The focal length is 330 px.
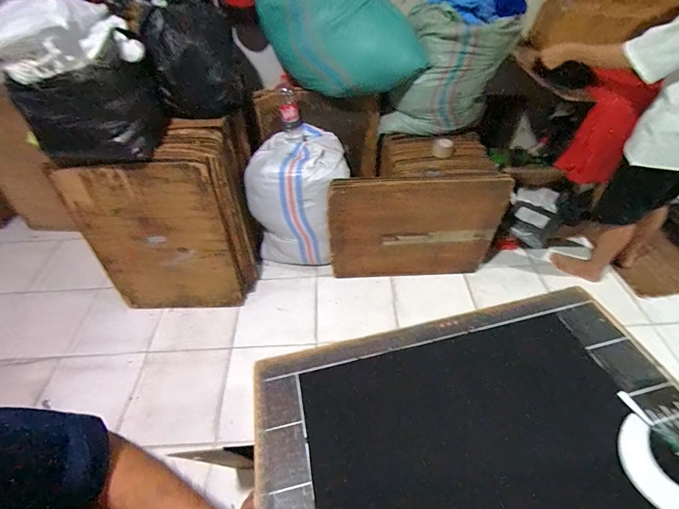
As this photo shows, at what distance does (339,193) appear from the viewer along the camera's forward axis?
140.9 cm

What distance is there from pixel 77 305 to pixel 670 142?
8.910 ft

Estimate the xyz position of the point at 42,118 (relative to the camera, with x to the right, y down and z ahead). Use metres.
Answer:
(-1.060, -0.483, 1.171)

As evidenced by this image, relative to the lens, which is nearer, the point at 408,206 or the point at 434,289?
the point at 408,206

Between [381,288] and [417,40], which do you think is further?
[381,288]

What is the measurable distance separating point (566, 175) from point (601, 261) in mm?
463

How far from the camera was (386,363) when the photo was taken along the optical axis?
702mm

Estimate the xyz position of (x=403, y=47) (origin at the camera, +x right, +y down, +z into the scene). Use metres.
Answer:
(0.279, -0.896, 1.421)

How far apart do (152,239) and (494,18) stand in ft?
5.709

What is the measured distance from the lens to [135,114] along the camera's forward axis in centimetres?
121.4

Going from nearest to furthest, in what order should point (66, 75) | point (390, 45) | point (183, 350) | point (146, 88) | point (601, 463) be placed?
point (601, 463) < point (66, 75) < point (146, 88) < point (390, 45) < point (183, 350)

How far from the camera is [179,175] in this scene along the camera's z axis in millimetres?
1297

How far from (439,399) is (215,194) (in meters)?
1.160

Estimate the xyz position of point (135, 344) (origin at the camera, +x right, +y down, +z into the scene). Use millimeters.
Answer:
(-1000, 440, 1611)

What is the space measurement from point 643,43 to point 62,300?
108.52 inches

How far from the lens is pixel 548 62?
4.239 feet

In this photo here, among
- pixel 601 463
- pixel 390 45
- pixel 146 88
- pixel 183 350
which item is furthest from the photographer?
pixel 183 350

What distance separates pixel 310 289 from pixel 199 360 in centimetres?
63.1

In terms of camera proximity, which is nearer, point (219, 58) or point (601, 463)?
point (601, 463)

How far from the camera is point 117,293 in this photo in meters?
1.728

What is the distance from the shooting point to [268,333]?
1.629 m

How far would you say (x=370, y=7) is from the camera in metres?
1.287

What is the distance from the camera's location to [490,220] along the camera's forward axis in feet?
5.085
